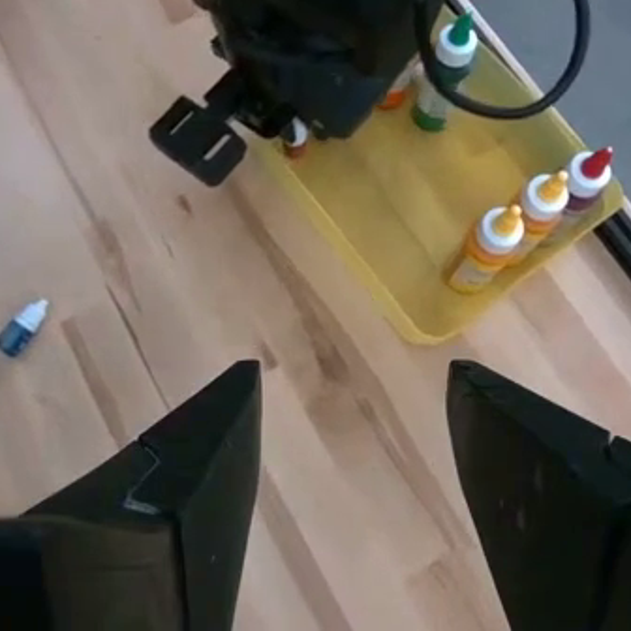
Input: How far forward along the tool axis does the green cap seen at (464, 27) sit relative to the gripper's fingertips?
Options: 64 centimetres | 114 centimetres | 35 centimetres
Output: 35 centimetres
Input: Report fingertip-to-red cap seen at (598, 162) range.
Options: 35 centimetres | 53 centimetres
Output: 35 centimetres
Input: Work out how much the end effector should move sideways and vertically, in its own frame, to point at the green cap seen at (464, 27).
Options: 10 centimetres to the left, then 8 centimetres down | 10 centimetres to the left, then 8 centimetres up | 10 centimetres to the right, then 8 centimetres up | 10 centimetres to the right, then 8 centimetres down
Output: 10 centimetres to the right, then 8 centimetres up
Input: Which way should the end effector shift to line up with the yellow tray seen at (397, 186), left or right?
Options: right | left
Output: right
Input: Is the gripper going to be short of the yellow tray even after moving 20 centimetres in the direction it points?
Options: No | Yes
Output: Yes
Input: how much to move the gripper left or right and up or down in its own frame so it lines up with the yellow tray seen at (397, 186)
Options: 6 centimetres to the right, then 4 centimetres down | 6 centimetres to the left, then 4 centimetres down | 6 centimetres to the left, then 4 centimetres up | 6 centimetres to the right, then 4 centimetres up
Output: 6 centimetres to the right, then 4 centimetres down
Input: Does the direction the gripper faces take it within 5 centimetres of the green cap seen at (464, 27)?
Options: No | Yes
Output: No
